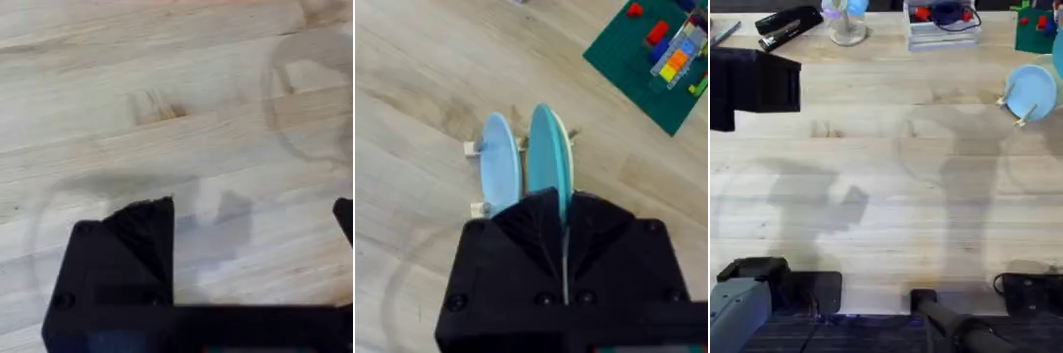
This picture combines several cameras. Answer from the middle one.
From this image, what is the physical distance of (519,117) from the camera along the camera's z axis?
0.428m

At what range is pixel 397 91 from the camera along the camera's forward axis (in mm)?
404

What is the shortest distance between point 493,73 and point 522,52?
46mm

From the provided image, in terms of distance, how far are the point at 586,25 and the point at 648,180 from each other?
0.711 feet

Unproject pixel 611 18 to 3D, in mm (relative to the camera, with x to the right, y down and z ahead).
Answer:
(106, -210, 467)

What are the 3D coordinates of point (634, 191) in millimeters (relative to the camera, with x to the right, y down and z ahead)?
(132, 19, 447)

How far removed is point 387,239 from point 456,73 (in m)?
0.197

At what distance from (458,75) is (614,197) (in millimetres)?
236

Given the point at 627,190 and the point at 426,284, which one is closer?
the point at 426,284

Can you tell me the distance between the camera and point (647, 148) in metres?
0.457

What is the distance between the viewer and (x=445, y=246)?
396 millimetres

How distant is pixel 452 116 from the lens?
41.3cm

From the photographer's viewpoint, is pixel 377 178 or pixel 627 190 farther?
pixel 627 190

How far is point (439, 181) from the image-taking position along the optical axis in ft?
1.320

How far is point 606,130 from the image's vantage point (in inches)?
17.67

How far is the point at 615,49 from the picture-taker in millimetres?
460

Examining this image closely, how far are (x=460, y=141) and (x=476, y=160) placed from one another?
0.089 feet

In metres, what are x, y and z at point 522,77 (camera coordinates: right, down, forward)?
(-0.010, -0.121, 0.435)

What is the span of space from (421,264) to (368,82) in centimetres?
20.2

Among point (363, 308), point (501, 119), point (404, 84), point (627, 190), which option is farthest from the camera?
point (627, 190)

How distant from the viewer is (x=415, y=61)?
41.2 centimetres

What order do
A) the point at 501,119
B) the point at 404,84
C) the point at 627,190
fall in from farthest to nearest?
the point at 627,190
the point at 404,84
the point at 501,119

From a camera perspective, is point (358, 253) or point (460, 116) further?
point (460, 116)
